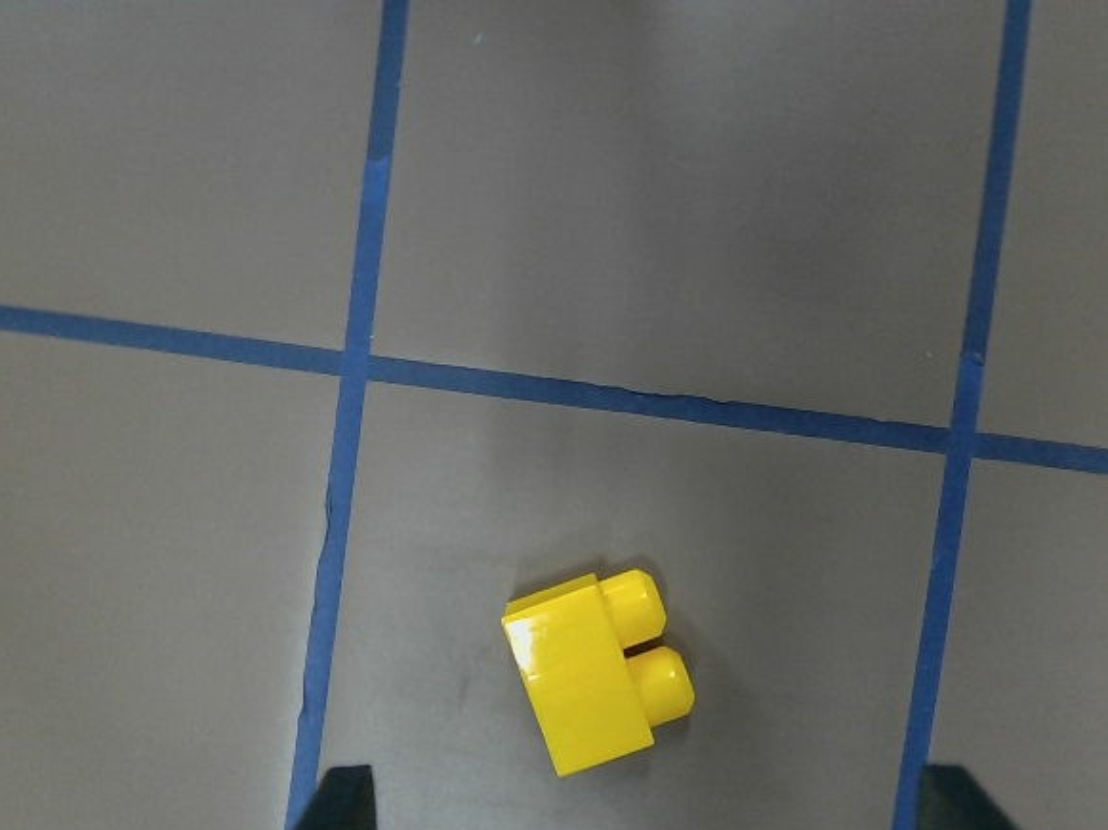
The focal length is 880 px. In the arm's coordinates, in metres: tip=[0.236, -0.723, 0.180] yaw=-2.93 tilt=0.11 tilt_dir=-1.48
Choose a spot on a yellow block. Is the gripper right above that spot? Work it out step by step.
Yellow block: pixel (597, 697)
Where the gripper would land: (615, 620)
Error right in the picture ~ -0.007 m
Error up in the picture ~ -0.027 m
Picture right, in the arm's axes = (cos(yaw), sin(yaw)) = (cos(-2.93), sin(-2.93)) = (-0.978, -0.210)
Picture up, in the arm's axes = (-sin(yaw), cos(yaw)) = (0.210, -0.978)
Move = error right * picture right + error up * picture up = -0.007 * (-0.978, -0.210) + (-0.027) * (0.210, -0.978) = (0.001, 0.028) m
Target = tip + move = (0.236, -0.723) + (0.001, 0.028) = (0.237, -0.695) m
Length of the move = sqrt(0.001**2 + 0.028**2) = 0.028 m
Lined up (within 0.02 m)? 0.028 >= 0.02, so no
